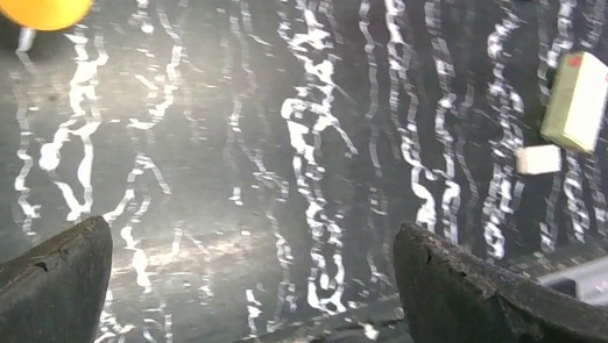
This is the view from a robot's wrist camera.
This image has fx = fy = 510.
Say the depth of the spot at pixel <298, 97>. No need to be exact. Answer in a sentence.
The range from the camera to the spot at pixel <298, 97> is 19 in.
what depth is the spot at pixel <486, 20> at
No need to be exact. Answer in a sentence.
The spot at pixel <486, 20> lies at roughly 24 in from the camera.
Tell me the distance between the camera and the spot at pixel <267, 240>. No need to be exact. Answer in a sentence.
From the viewpoint of this photo, the spot at pixel <267, 240> is 18 in away.
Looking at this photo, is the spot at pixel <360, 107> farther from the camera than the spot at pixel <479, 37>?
No.
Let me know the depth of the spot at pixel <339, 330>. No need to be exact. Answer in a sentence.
Relative to the camera, the spot at pixel <339, 330> sits at a depth of 20 in.
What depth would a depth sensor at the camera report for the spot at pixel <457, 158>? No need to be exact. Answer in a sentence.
The camera sees the spot at pixel <457, 158> at a depth of 23 in.
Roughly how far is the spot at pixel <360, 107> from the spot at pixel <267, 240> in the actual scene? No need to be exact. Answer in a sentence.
The spot at pixel <360, 107> and the spot at pixel <267, 240> sit about 7 in from each other.
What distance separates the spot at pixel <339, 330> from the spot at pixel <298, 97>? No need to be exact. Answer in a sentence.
In the real scene, the spot at pixel <339, 330> and the spot at pixel <298, 97> are separated by 9 in, point to point.
